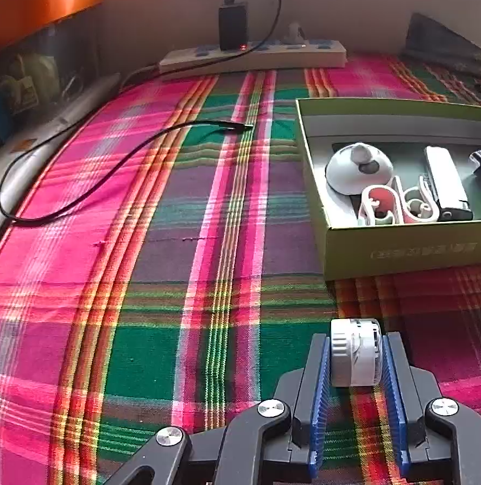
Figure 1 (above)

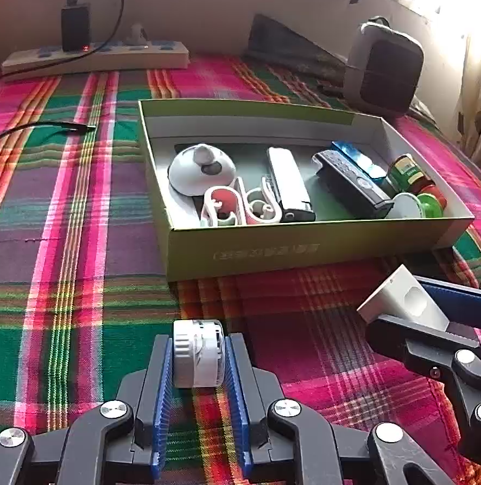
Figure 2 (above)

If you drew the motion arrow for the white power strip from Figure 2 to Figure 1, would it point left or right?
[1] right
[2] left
1
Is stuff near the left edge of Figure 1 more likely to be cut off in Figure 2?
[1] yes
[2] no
1
